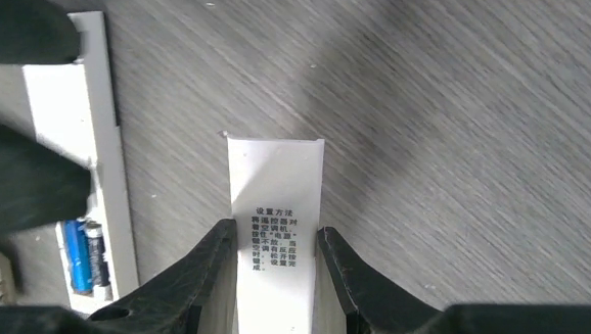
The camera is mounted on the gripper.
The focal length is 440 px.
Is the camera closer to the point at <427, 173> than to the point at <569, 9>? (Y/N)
N
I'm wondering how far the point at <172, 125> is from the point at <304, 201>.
~3.7 inches
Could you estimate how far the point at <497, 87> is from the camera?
~6.6 inches
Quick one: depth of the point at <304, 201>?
~5.4 inches
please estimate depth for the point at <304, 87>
~7.2 inches
